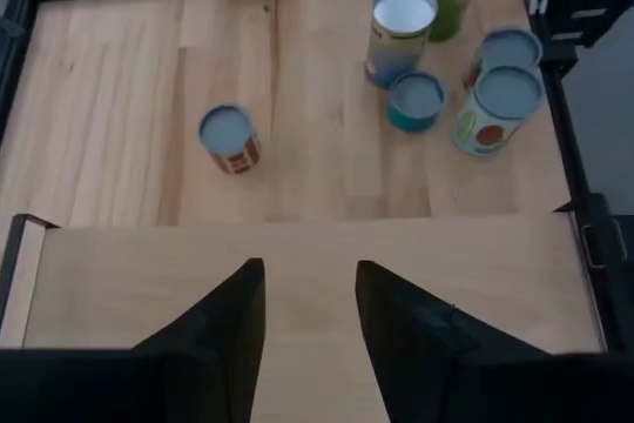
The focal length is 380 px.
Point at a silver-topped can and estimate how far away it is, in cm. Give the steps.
Location: (402, 17)
Opposite edges: (370, 39), (423, 47)
Span in the image = √((423 - 370)² + (47 - 39)²) = 54 px
Real span ≈ 5.8 cm
Distance from the camera = focal length · real span / span in the image = 380 · 5.8 / 54 = 40.8 cm
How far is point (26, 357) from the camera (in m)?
0.035
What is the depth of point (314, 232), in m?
0.287
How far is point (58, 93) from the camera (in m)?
0.549
